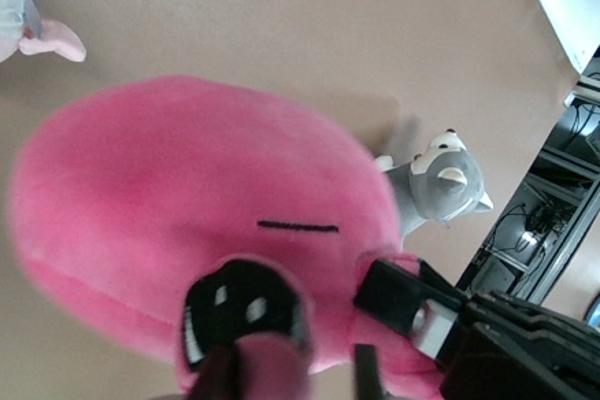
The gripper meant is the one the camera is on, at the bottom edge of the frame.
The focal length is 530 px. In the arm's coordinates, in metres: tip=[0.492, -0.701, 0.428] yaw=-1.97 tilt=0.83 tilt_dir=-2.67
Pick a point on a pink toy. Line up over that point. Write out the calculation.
Pink toy: pixel (163, 188)
Where the gripper would land: (184, 275)
Error right in the image ~ 0.009 m, after correcting for the viewing angle (in raw pixels, the point is left of the landing spot)
Error up in the image ~ 0.025 m
Image right, in the arm's axes = (cos(yaw), sin(yaw)) = (cos(-1.97), sin(-1.97)) = (-0.389, -0.921)
Image up, in the arm's axes = (-sin(yaw), cos(yaw)) = (0.921, -0.389)
Move = error right * image right + error up * image up = 0.009 * (-0.389, -0.921) + 0.025 * (0.921, -0.389) = (0.020, -0.018) m
Goal = tip + move = (0.492, -0.701) + (0.020, -0.018) = (0.512, -0.719) m
Length of the move = sqrt(0.020**2 + (-0.018)**2) = 0.027 m
Lined up before the move (within 0.02 m)? 0.027 >= 0.02, so no
